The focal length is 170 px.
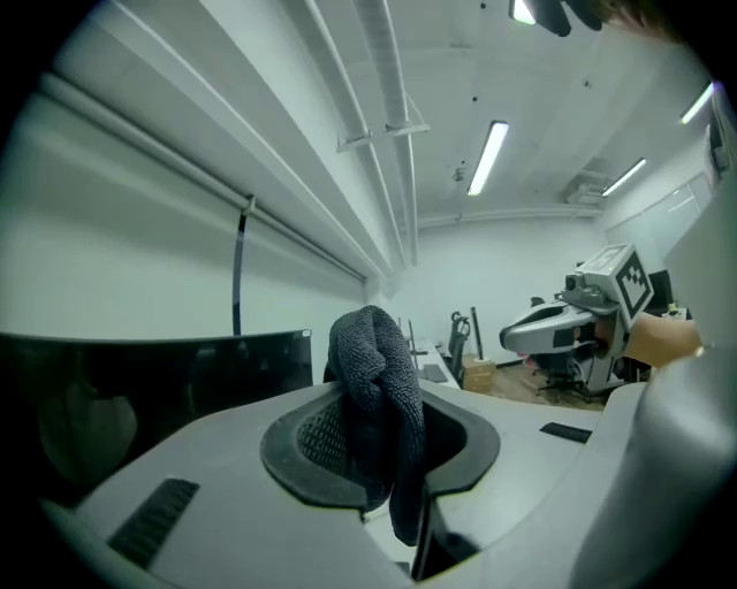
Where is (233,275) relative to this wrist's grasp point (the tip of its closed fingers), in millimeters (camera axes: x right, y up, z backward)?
(-552, 126, -464)

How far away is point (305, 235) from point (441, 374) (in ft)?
4.610

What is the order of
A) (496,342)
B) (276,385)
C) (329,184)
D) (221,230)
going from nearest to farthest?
1. (276,385)
2. (221,230)
3. (329,184)
4. (496,342)

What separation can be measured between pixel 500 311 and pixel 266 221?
138.56 inches

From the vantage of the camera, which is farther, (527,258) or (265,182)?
(527,258)

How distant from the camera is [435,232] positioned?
3114 mm

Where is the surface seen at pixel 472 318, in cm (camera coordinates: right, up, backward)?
(160.2, -38.8, -255.8)

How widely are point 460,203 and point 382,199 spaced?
243.3 cm

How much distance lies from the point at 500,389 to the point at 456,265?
2.166 meters

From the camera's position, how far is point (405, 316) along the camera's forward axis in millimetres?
3053

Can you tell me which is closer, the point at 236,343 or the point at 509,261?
the point at 236,343

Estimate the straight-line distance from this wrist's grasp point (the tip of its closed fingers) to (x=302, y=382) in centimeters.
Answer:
26.2

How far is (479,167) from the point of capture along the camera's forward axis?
1.620 meters

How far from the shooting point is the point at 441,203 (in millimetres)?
2796

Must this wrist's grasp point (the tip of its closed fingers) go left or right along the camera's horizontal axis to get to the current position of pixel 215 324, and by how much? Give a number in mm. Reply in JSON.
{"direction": "left", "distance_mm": 546}

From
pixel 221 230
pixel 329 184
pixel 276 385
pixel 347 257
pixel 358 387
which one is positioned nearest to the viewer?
pixel 358 387

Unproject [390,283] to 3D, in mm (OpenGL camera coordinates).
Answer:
(337, 190, -3172)

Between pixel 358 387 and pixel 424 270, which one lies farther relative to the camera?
pixel 424 270

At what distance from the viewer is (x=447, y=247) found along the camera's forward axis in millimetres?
3041

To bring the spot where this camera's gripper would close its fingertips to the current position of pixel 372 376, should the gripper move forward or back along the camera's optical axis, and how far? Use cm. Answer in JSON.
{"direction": "back", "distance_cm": 3.3}

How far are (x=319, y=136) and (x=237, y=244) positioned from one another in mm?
681

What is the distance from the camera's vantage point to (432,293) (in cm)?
300.5

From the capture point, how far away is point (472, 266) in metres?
2.913

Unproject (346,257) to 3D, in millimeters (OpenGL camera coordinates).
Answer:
(-242, 336, -1556)

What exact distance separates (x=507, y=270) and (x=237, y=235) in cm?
377.5

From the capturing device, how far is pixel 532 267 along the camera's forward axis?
8.782 ft

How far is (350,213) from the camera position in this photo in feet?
4.004
